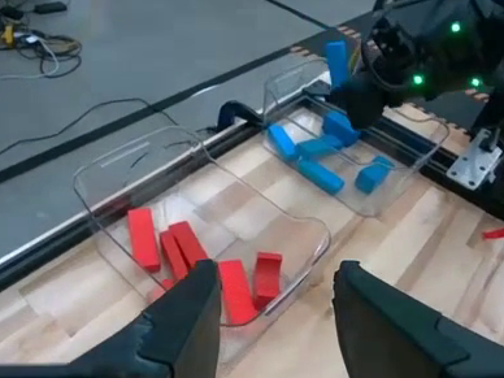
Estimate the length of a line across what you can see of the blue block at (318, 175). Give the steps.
Actual size ≈ 7.6 cm
Edge pixels: (299, 163), (340, 189)
Apparent size = √((340 − 299)² + (189 − 163)²) = 49 px
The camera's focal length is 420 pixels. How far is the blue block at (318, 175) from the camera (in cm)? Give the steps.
Distance = focal length × actual size / apparent size = 420 × 7.6 / 49 = 65.1 cm
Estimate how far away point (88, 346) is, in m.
0.43
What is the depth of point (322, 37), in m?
2.97
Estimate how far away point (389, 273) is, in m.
0.55
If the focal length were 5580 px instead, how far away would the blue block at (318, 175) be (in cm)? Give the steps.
Distance = focal length × actual size / apparent size = 5580 × 7.6 / 49 = 865.5 cm
